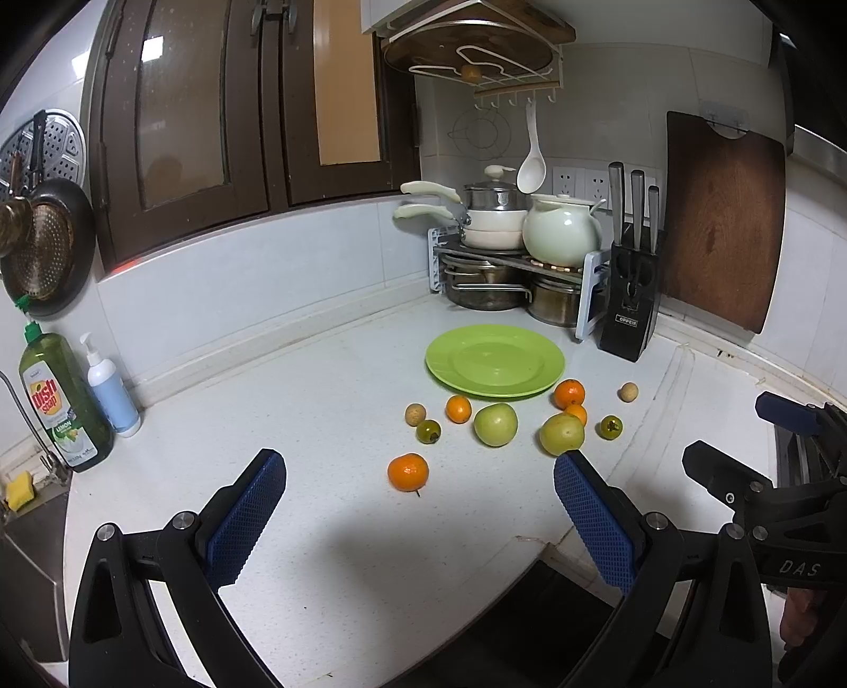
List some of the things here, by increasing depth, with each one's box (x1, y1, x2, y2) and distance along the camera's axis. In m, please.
1. orange tangerine: [388, 453, 429, 492], 0.298 m
2. green apple: [539, 413, 585, 456], 0.316 m
3. small green fruit: [597, 415, 624, 440], 0.336 m
4. green apple: [473, 403, 518, 447], 0.340 m
5. small green fruit: [416, 419, 441, 444], 0.361 m
6. orange tangerine: [554, 379, 585, 410], 0.385 m
7. orange tangerine: [445, 395, 472, 424], 0.389 m
8. black knife block: [599, 224, 664, 362], 0.427 m
9. green plate: [426, 324, 565, 398], 0.515 m
10. white ladle: [517, 98, 546, 194], 0.571 m

